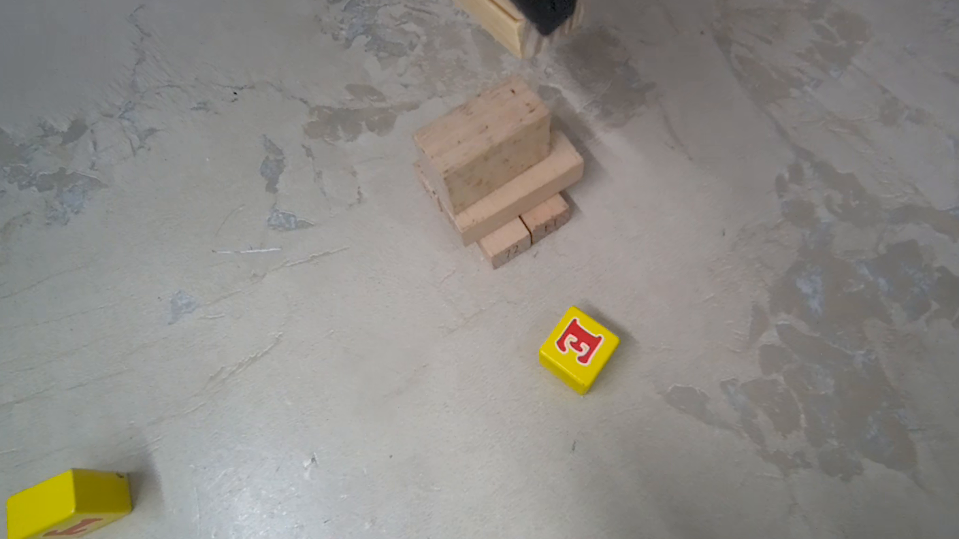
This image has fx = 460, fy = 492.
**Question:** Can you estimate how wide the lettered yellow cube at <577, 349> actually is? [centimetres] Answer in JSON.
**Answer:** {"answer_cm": 2.8}

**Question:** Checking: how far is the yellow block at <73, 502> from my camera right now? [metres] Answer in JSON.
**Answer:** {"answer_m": 0.195}

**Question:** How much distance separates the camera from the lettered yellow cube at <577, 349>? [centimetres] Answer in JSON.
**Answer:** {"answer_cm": 21.9}

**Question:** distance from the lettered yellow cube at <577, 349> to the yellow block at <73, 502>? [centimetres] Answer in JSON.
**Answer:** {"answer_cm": 22.6}

